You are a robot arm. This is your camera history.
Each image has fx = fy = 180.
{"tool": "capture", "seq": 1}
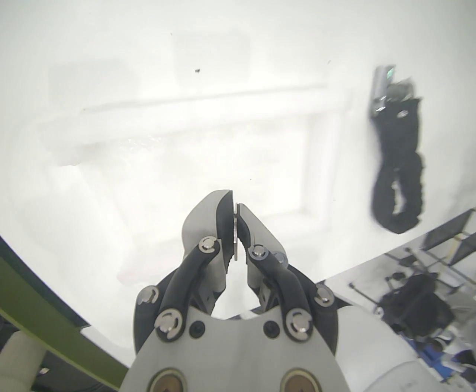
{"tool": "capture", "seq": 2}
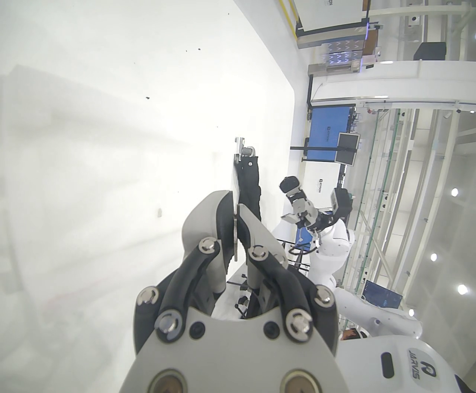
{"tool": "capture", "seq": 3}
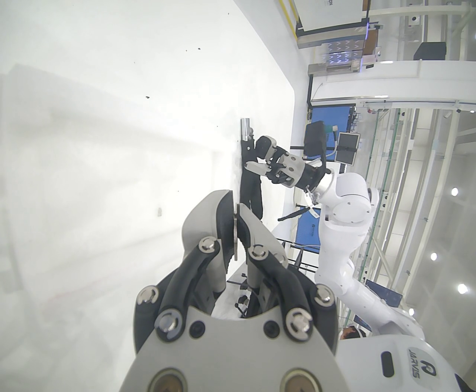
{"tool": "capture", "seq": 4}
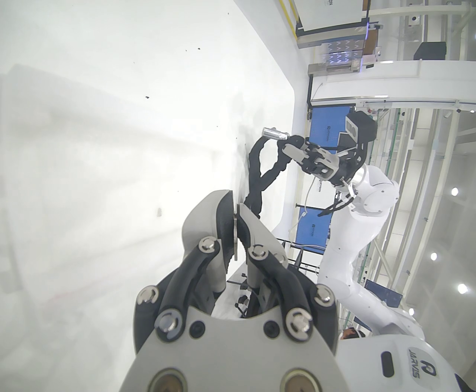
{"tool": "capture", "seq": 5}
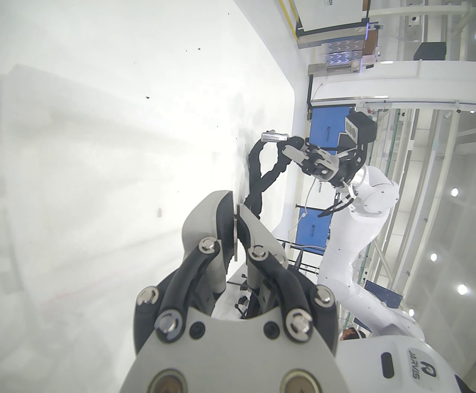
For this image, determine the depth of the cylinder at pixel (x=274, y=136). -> Looks like 375 mm.
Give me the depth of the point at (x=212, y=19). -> The point at (x=212, y=19) sits about 265 mm away.
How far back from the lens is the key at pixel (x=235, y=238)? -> About 122 mm from the camera.
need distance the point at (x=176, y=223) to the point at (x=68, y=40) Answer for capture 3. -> It's about 211 mm.
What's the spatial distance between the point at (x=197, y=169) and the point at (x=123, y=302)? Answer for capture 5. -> Looks like 200 mm.
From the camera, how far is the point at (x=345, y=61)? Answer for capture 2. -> 3027 mm, roughly.
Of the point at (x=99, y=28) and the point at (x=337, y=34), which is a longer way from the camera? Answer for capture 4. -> I think the point at (x=337, y=34).
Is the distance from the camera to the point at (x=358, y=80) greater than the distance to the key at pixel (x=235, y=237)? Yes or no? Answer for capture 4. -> Yes.
